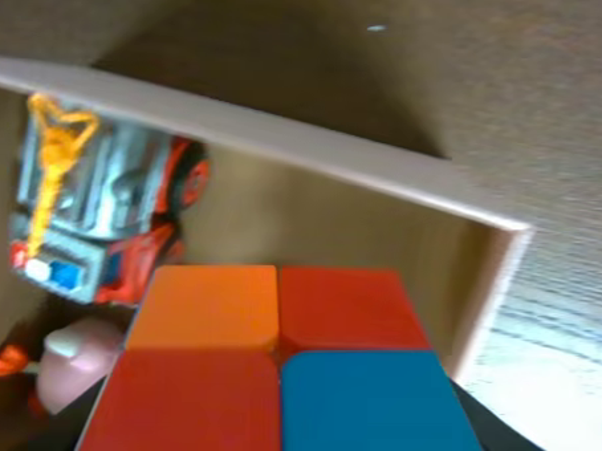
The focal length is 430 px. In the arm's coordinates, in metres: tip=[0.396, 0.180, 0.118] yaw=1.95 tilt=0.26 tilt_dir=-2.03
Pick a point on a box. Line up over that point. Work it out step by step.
Box: at (325, 198)
Going straight down, the gripper lands at: (324, 224)
Gap right in the picture: about 0.000 m
Gap up in the picture: about 0.013 m
Picture right, in the arm's axes = (cos(yaw), sin(yaw)) = (cos(1.95), sin(1.95)) = (-0.370, 0.929)
Picture up, in the arm's axes = (-sin(yaw), cos(yaw)) = (-0.929, -0.370)
Move = gap right * picture right + gap up * picture up = 0.000 * (-0.370, 0.929) + 0.013 * (-0.929, -0.370) = (-0.012, -0.005) m
Goal = tip + move = (0.396, 0.180) + (-0.012, -0.005) = (0.384, 0.175) m
Length of the move = sqrt((-0.012)^2 + (-0.005)^2) = 0.013 m
Already lined up (within 0.02 m)? 0.013 < 0.02, so yes
